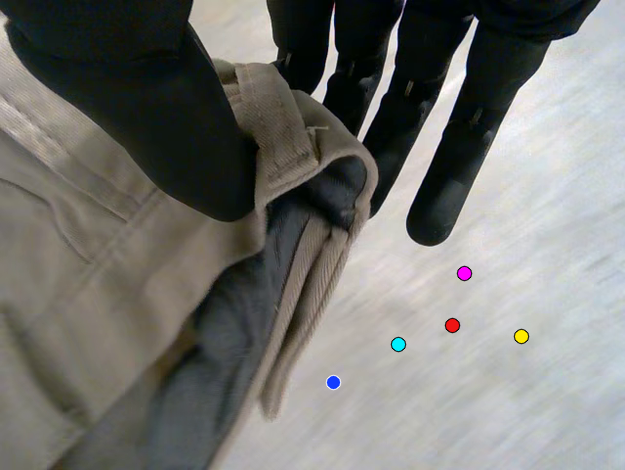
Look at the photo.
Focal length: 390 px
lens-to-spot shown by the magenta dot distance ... 19 inches
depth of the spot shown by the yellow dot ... 19 inches
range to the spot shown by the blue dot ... 19 inches
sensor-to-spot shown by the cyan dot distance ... 19 inches
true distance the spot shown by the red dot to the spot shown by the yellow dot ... 4 inches
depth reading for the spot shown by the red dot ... 19 inches
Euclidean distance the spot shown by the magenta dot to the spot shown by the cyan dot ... 5 inches
